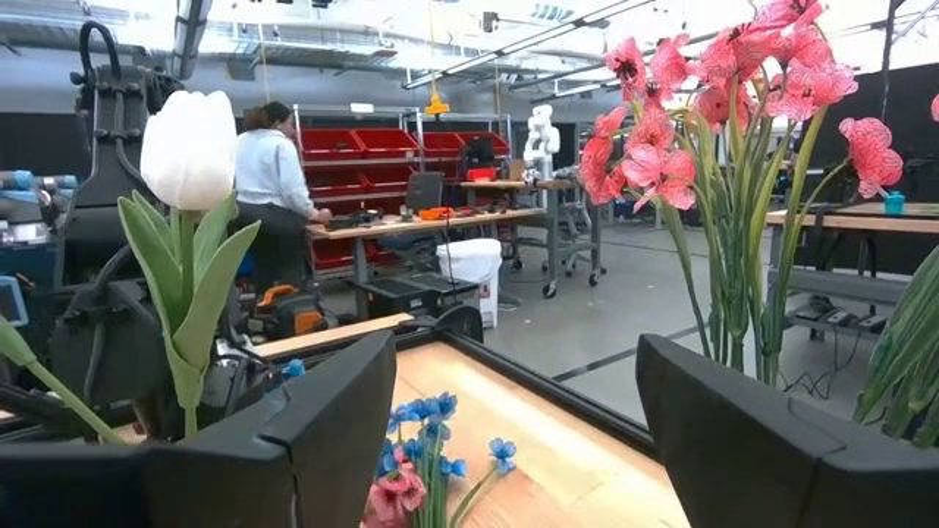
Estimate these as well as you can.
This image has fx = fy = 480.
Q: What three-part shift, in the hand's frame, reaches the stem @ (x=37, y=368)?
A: left: 21.7cm, down: 6.8cm, forward: 9.5cm
